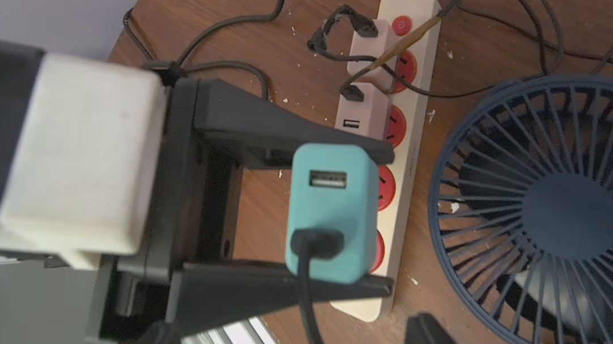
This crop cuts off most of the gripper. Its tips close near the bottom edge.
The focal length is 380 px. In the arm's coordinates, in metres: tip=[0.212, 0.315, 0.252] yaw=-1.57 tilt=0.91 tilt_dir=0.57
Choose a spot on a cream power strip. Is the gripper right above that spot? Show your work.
Cream power strip: at (406, 109)
Spot straight below the gripper: (358, 309)
Gap right in the picture ≈ -0.021 m, ignoring height (the point only appears right of the landing spot because of the viewpoint)
Gap up in the picture ≈ 0.108 m
Picture right, in the arm's axes = (cos(yaw), sin(yaw)) = (cos(-1.57), sin(-1.57)) = (0.001, -1.000)
Picture up, in the arm's axes = (-sin(yaw), cos(yaw)) = (1.000, 0.001)
Move = gap right * picture right + gap up * picture up = -0.021 * (0.001, -1.000) + 0.108 * (1.000, 0.001) = (0.108, 0.021) m
Target = tip + move = (0.212, 0.315) + (0.108, 0.021) = (0.320, 0.336) m
Length of the move = sqrt(0.108^2 + 0.021^2) = 0.110 m
Lined up (within 0.02 m)? 0.110 >= 0.02, so no
